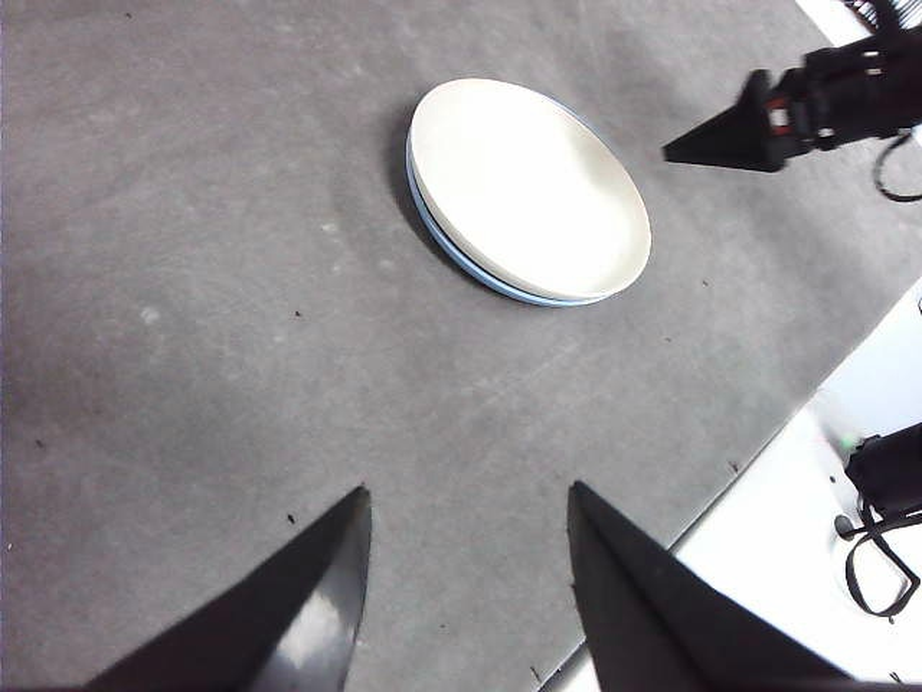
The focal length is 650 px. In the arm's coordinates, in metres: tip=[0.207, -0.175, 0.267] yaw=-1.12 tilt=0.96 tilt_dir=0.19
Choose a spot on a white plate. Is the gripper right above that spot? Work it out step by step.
White plate: at (526, 191)
Where the gripper would land: (299, 656)
Error right in the image ≈ 0.129 m
Error up in the image ≈ 0.338 m
Image right, in the arm's axes = (cos(yaw), sin(yaw)) = (cos(-1.12), sin(-1.12)) = (0.436, -0.900)
Image up, in the arm's axes = (-sin(yaw), cos(yaw)) = (0.900, 0.436)
Move = error right · image right + error up · image up = 0.129 · (0.436, -0.900) + 0.338 · (0.900, 0.436) = (0.360, 0.031) m
Goal = tip + move = (0.207, -0.175) + (0.360, 0.031) = (0.567, -0.144) m
Distance to move = √(0.360² + 0.031²) = 0.361 m
Lined up (within 0.02 m)? 0.361 ≥ 0.02, so no
